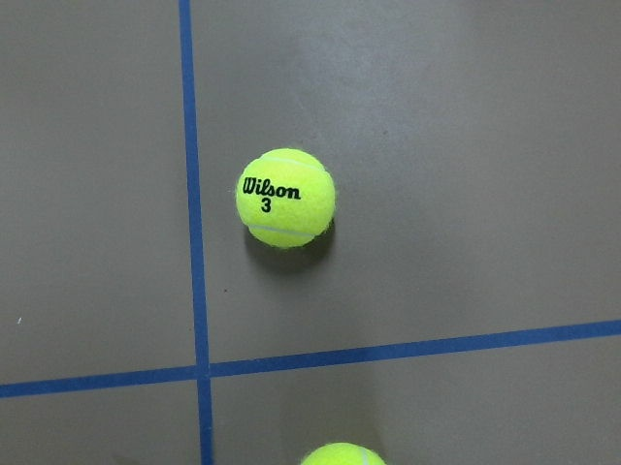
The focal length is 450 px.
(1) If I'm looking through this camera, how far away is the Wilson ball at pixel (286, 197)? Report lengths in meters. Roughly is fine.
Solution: Roughly 0.28 meters from the viewpoint.
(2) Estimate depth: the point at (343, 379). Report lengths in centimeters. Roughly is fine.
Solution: Somewhere near 32 centimeters.
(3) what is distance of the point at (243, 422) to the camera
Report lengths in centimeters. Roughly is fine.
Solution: Somewhere near 33 centimeters.
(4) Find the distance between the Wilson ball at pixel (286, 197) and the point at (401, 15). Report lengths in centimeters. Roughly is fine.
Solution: That's roughly 20 centimeters.
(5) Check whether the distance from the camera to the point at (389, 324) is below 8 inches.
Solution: no
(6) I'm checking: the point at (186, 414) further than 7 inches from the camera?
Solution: yes
